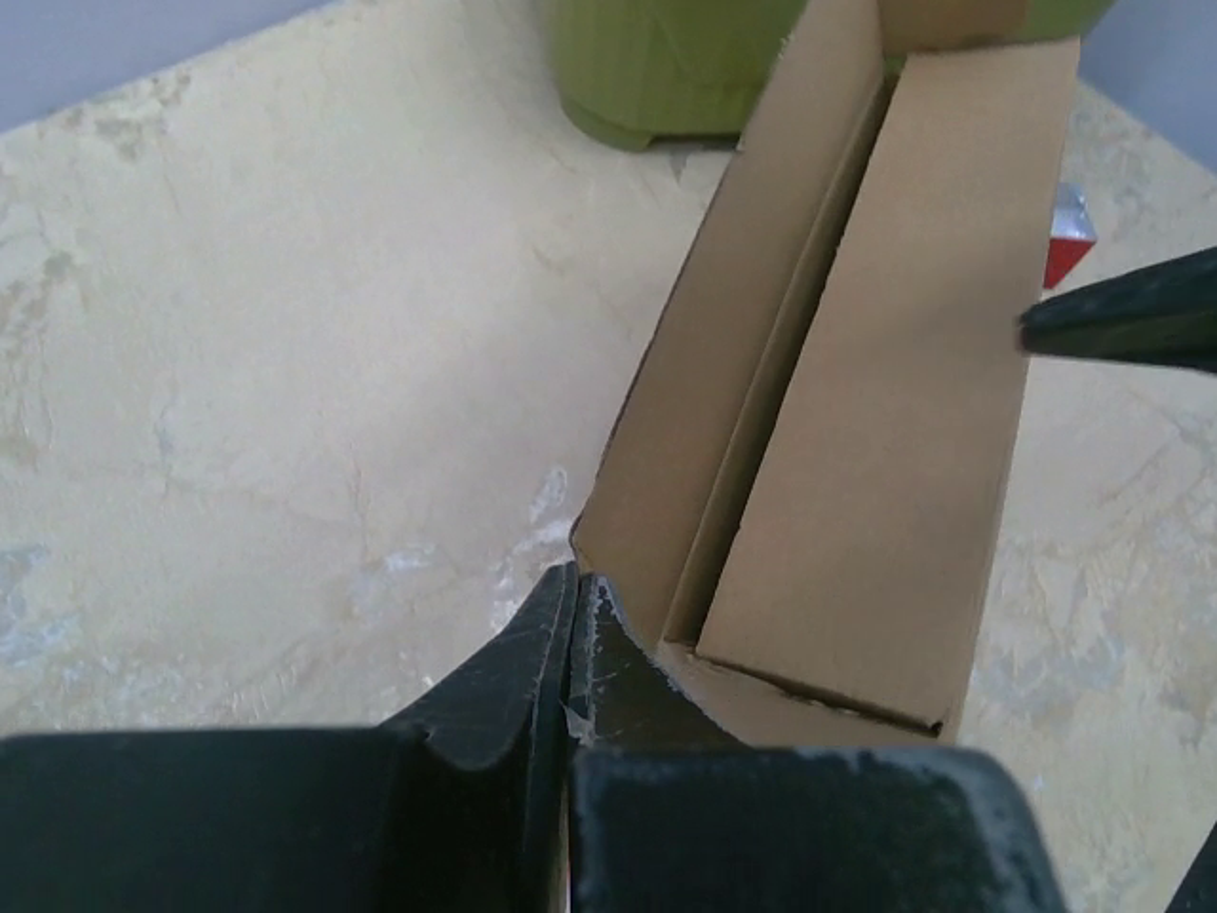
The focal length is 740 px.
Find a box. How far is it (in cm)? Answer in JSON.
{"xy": [978, 118], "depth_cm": 24.7}
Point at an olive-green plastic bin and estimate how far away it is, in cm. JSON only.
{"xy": [649, 71], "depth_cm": 41.1}
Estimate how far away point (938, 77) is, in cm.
26.5
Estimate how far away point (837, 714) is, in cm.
17.3
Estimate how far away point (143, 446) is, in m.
0.356
